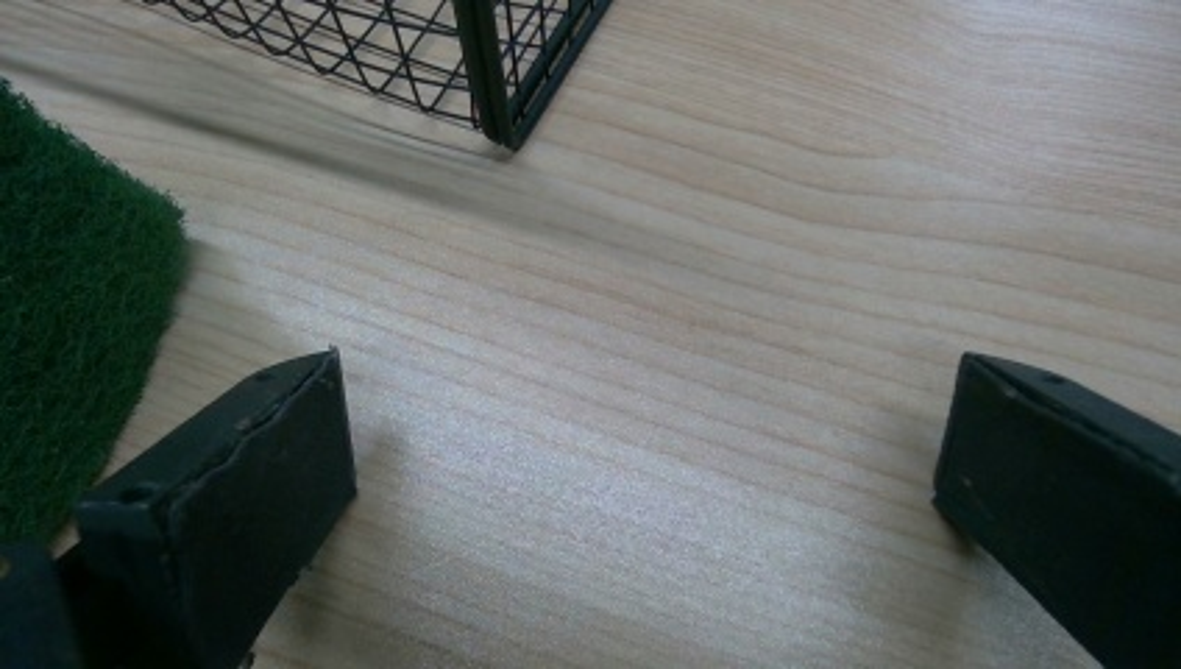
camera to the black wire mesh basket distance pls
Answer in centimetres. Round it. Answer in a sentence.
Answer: I'd say 11 cm.
